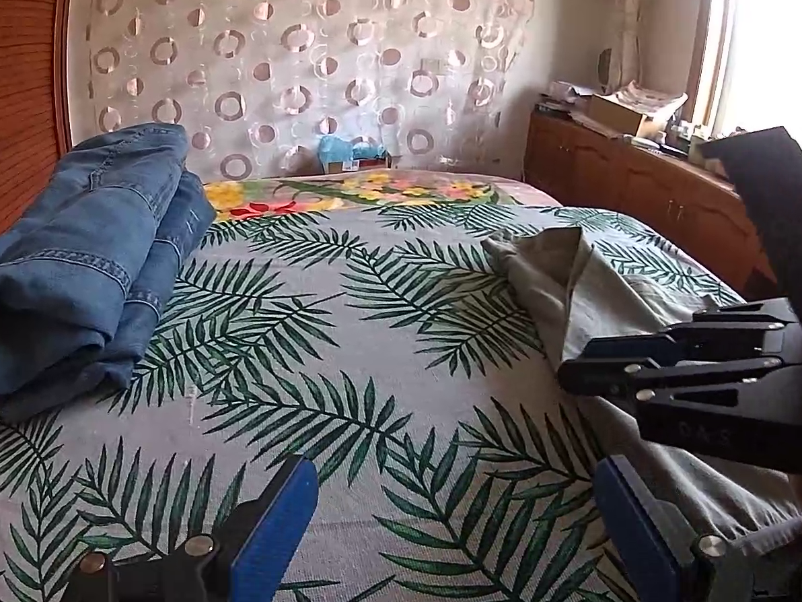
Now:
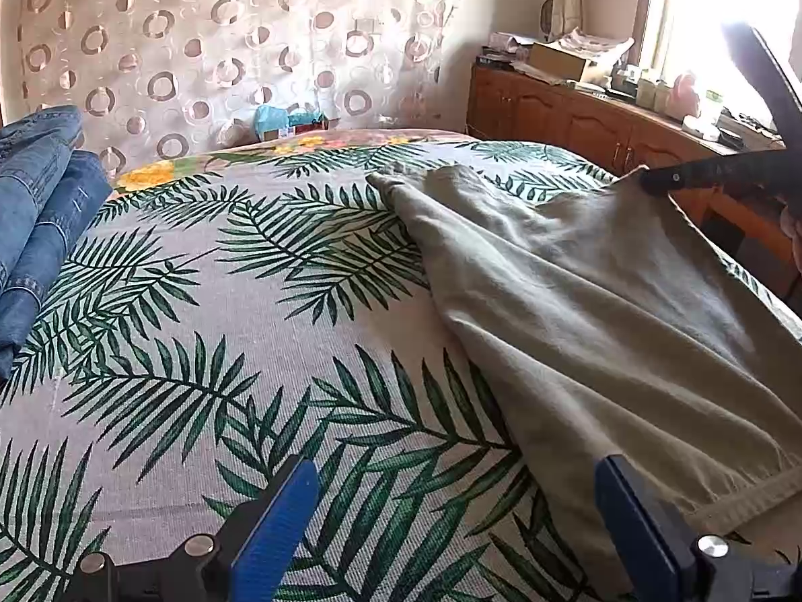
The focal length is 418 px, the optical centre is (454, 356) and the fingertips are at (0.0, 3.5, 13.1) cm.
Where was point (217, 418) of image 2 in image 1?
[378, 450]
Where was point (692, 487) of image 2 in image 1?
[743, 518]
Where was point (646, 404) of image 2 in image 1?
[710, 454]
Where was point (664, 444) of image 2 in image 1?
[724, 486]
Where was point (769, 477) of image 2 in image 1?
[797, 514]
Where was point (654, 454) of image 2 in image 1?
[716, 493]
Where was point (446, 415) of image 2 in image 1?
[567, 458]
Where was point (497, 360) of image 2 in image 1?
[607, 418]
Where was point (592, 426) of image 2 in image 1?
[678, 471]
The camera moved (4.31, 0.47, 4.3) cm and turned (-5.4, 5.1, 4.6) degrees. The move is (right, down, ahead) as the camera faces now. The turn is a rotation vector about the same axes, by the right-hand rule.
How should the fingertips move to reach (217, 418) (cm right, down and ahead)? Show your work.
Match in image 1: (378, 450)
Lens distortion: too large to triangulate
Estimated depth ≈ 14.1 cm
Right of the camera ≈ -9.1 cm
Down from the camera ≈ 2.4 cm
Offset = (right, down, depth) - fingertips = (-9.1, 2.4, 14.1) - (0.0, 3.5, 13.1) = (-9.1, -1.1, 1.0) cm
Would the fingertips close on that exact spot? no
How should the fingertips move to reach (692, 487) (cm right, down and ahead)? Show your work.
Match in image 1: (743, 518)
Lens distortion: too large to triangulate
Estimated depth ≈ 13.1 cm
Right of the camera ≈ 8.8 cm
Down from the camera ≈ 4.9 cm
Offset = (right, down, depth) - fingertips = (8.8, 4.9, 13.1) - (0.0, 3.5, 13.1) = (8.8, 1.4, 0.0) cm
Would the fingertips close on that exact spot? no
